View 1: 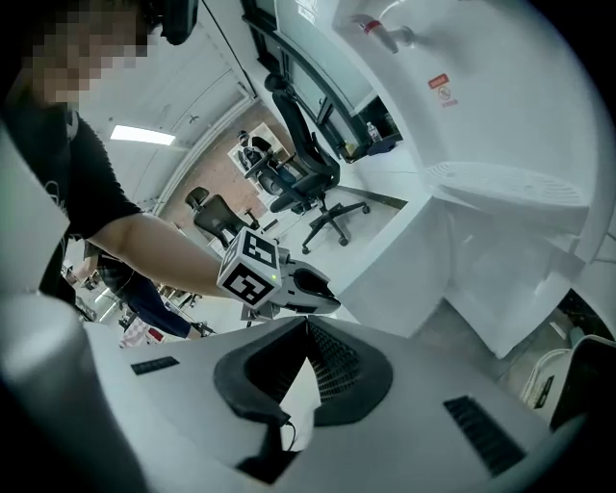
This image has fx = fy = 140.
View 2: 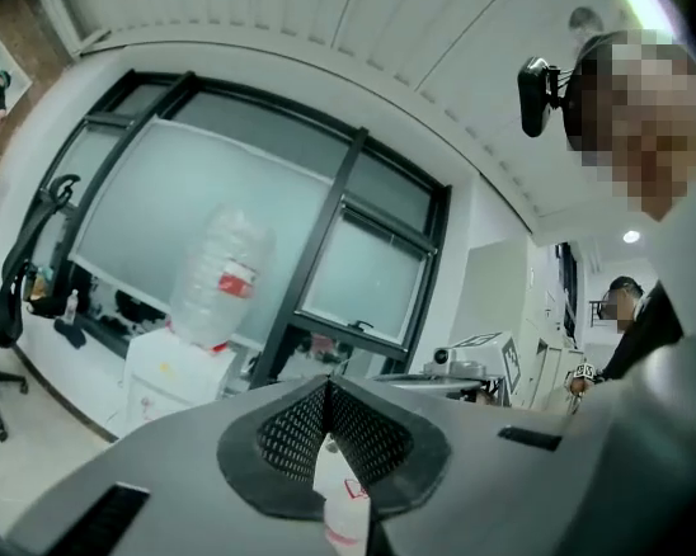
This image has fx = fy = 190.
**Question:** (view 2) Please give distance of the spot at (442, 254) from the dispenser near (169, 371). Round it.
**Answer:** 1.7 m.

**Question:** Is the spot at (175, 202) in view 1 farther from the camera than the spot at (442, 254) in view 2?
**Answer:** Yes.

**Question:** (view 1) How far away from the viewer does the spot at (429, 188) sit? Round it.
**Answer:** 0.2 m.

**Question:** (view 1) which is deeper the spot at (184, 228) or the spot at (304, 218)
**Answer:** The spot at (184, 228).

